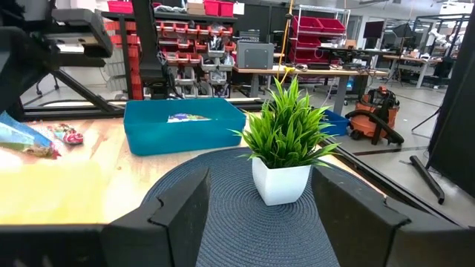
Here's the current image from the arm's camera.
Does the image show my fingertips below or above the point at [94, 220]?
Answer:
above
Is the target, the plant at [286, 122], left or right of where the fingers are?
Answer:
right
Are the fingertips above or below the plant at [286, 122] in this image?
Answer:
below
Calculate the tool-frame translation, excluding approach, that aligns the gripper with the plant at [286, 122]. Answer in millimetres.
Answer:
right: 51 mm, down: 39 mm
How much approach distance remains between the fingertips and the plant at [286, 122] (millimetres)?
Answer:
206 mm
